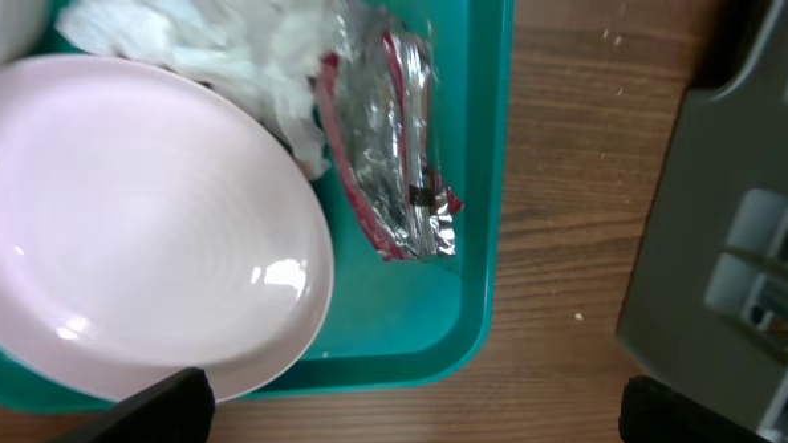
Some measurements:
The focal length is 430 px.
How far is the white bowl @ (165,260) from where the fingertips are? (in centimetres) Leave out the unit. 19.0
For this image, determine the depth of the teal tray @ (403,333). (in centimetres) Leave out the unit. 26.4
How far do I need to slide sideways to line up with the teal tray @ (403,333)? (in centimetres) left by 0.8
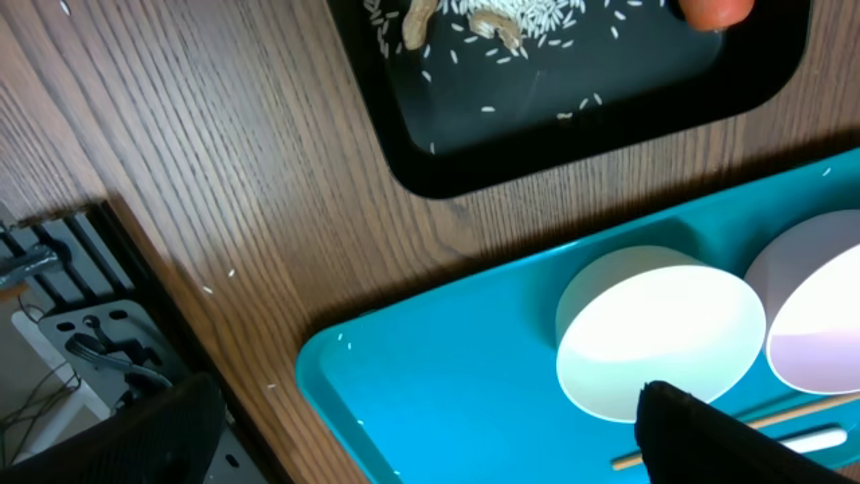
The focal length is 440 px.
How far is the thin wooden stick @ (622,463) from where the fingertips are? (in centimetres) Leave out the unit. 36.3
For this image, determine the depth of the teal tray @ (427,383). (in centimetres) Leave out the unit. 33.0
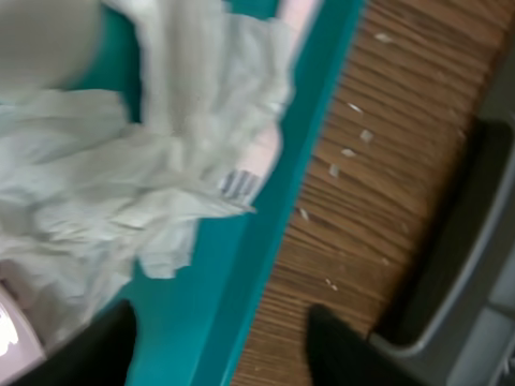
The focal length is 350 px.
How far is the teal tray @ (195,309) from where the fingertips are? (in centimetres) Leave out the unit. 10.3
